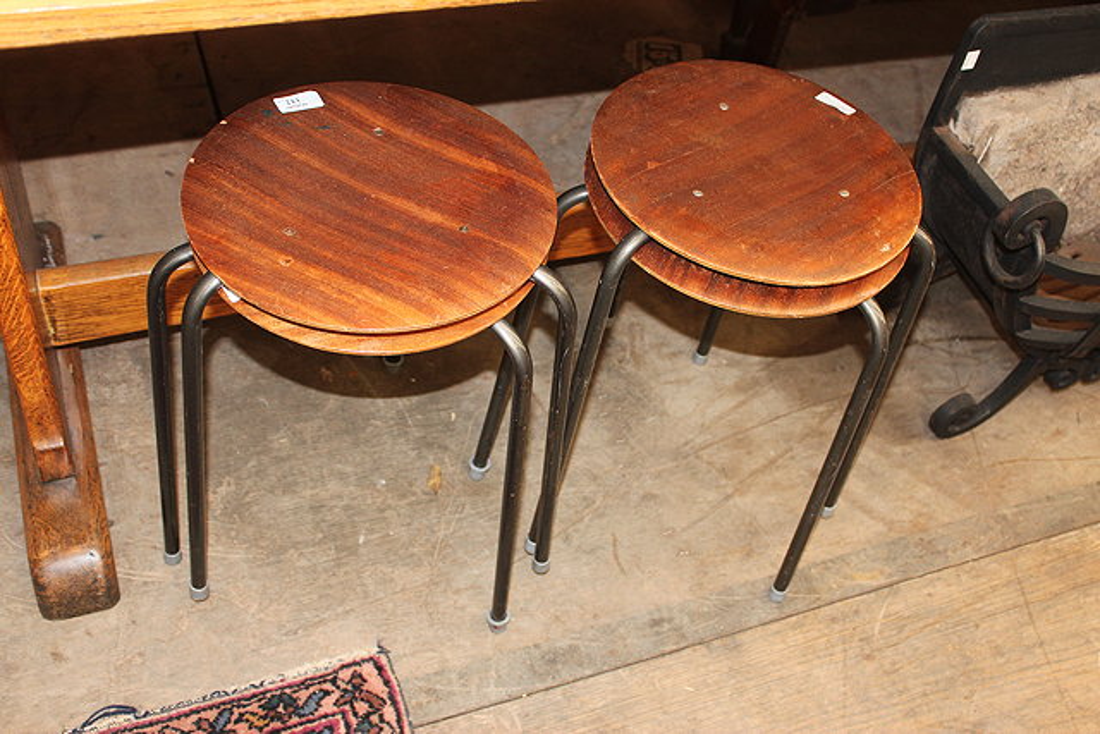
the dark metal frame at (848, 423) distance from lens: 1.82 m
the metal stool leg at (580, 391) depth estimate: 1.80 m
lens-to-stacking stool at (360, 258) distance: 1.58 m
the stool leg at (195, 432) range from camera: 1.70 m
